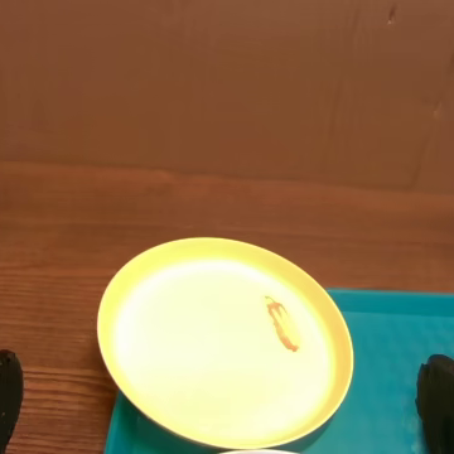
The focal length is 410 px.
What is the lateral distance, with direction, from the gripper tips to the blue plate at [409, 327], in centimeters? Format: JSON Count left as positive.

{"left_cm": -16.6}

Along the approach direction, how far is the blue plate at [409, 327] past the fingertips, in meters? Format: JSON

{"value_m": 0.214}

